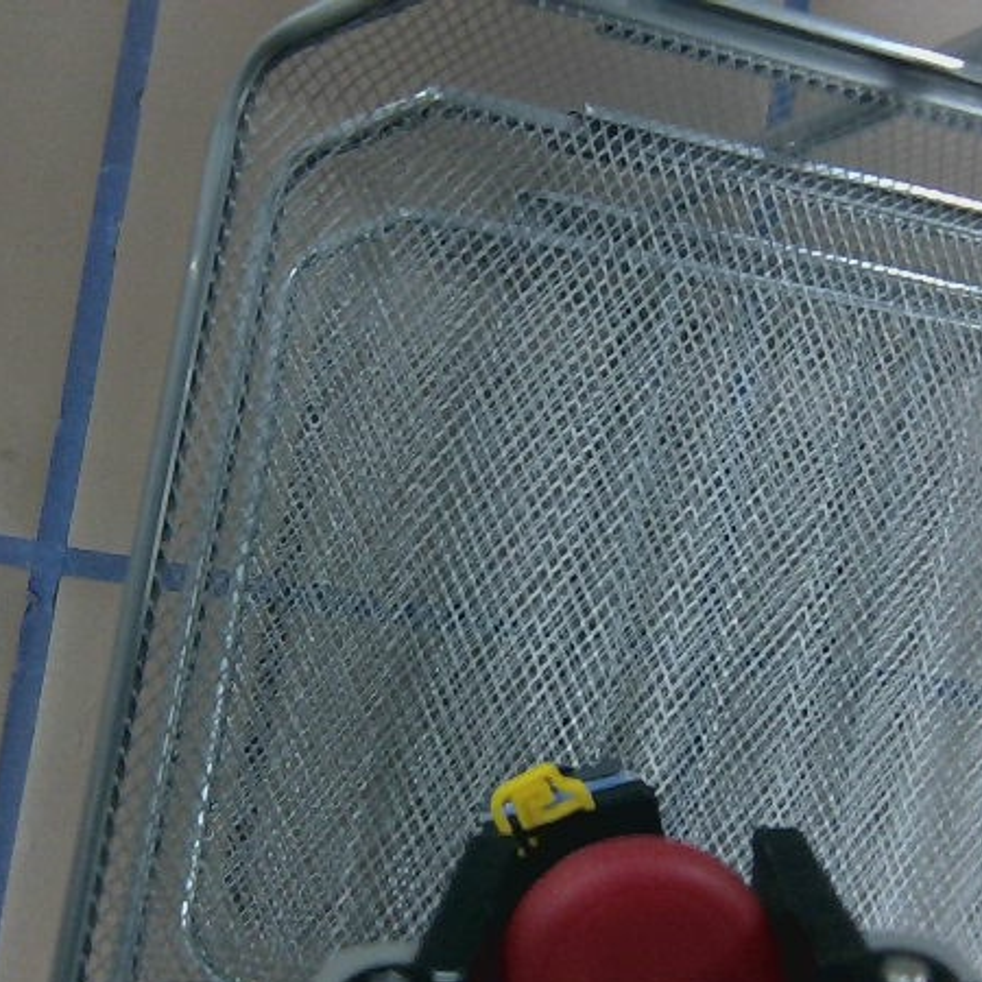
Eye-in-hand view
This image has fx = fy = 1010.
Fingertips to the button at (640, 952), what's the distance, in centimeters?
roughly 3.1 cm
